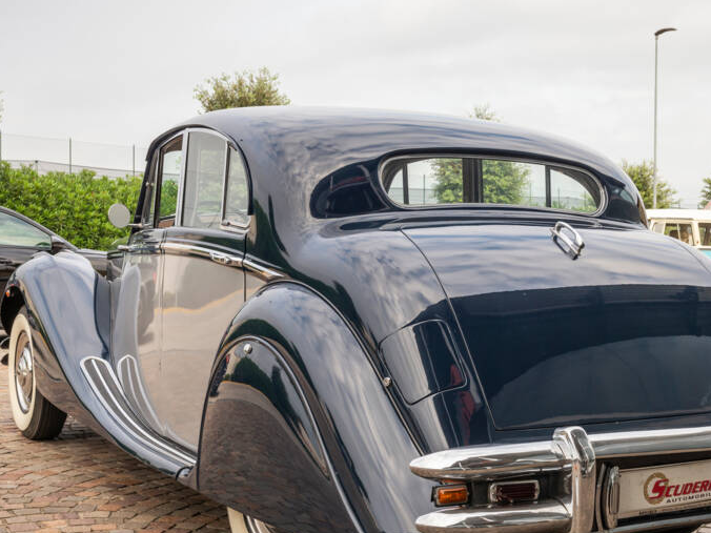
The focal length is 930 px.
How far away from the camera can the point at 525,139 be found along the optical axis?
394 centimetres

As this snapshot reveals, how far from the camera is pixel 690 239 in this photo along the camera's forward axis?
19814 mm

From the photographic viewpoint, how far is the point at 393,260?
2.90 meters

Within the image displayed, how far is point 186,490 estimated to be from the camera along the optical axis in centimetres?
450

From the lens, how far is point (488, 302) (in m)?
2.79

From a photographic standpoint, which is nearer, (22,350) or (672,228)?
(22,350)

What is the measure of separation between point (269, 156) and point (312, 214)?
37 cm

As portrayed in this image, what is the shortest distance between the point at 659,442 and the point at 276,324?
1.22 m

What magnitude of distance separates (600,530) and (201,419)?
147cm

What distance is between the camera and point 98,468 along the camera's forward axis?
16.3 ft

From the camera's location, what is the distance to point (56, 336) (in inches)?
193

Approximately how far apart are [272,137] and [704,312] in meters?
1.71

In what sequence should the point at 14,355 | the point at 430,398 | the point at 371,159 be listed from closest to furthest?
the point at 430,398 < the point at 371,159 < the point at 14,355

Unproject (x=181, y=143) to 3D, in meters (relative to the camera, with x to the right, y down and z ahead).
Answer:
(-0.80, -0.57, 4.37)

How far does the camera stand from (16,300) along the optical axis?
5.71 meters

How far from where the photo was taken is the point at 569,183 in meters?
3.92

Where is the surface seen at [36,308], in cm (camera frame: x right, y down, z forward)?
(-174, 23, 515)

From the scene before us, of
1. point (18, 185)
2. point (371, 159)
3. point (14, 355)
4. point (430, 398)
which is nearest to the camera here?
point (430, 398)

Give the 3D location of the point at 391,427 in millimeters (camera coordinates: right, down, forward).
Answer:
(103, 459, 2624)

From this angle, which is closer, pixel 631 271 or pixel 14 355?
pixel 631 271

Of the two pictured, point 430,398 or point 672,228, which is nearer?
point 430,398

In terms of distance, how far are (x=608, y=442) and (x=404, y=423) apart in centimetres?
57

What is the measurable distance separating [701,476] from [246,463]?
4.60 feet
